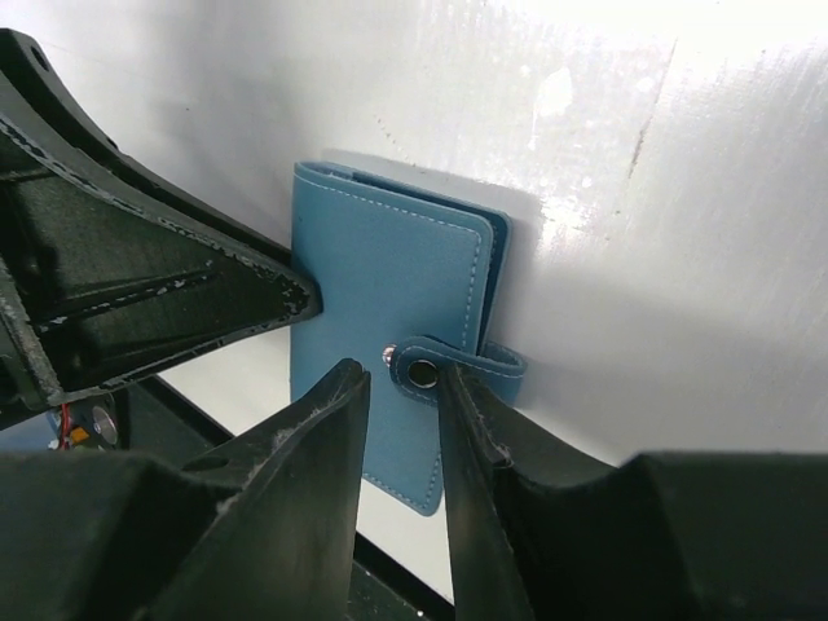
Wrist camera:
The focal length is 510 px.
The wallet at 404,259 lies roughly 1.3 inches from the fingertips.
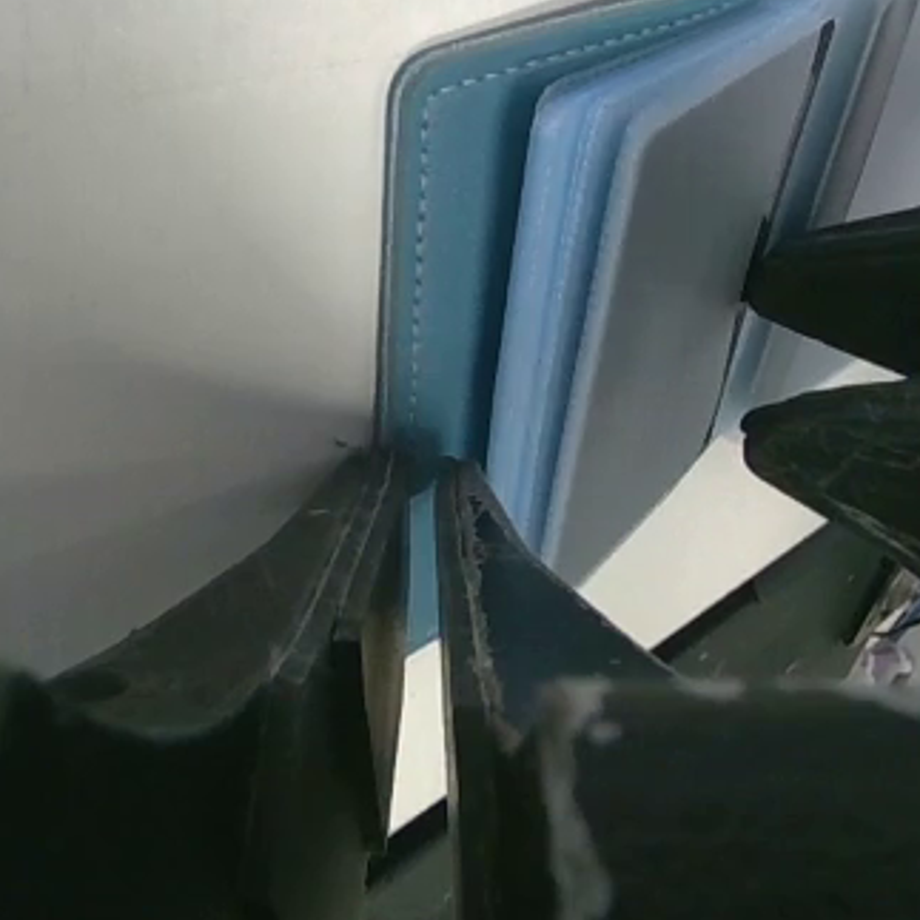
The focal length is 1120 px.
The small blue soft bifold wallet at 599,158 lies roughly 1.9 inches from the fingertips.
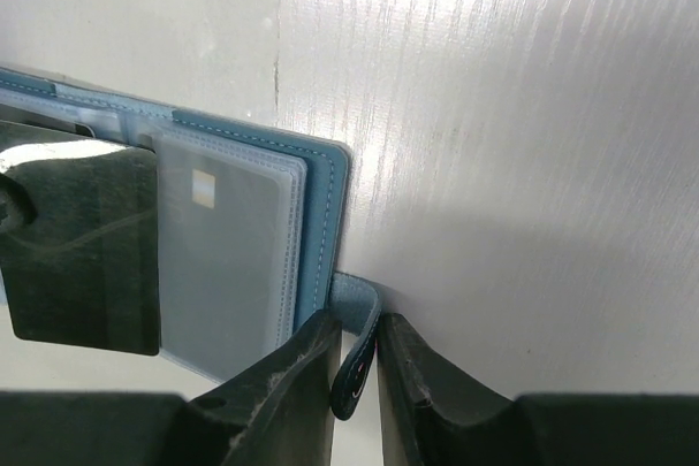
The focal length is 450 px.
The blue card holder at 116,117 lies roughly 4.0 inches from the fingertips.
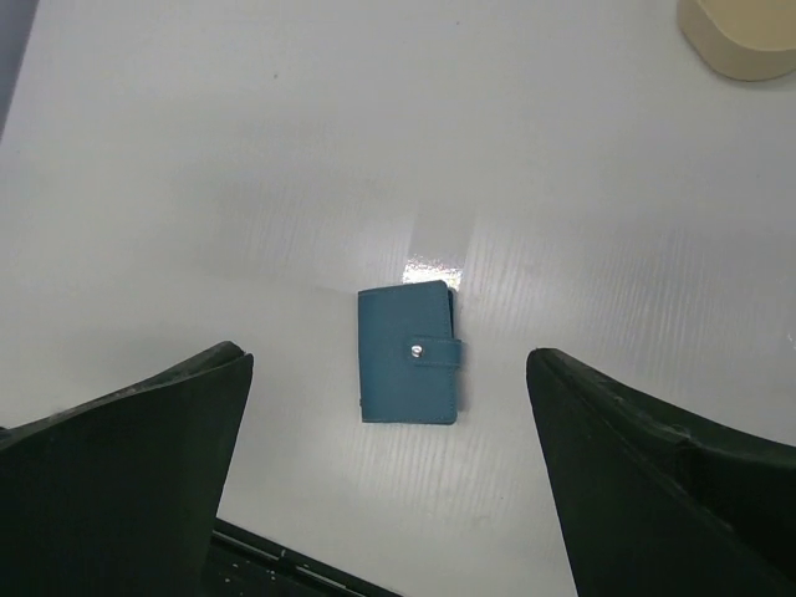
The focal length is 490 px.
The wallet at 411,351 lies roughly 8.6 inches from the fingertips.
